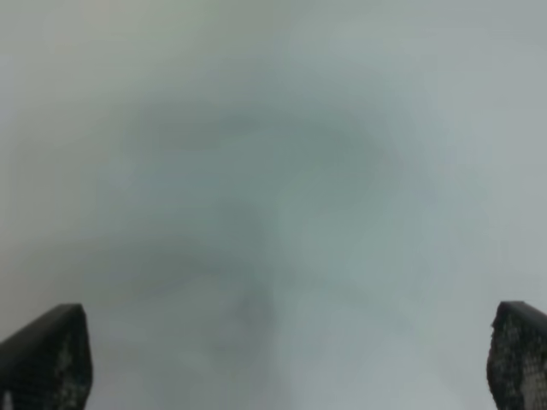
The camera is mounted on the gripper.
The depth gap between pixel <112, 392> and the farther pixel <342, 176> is five centimetres.
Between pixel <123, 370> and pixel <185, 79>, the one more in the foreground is pixel <123, 370>.
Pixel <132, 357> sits twenty-five centimetres from the camera.
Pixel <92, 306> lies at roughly twenty-five centimetres from the camera.
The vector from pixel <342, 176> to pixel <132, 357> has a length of fourteen centimetres.
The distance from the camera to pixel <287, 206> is twenty-eight centimetres.
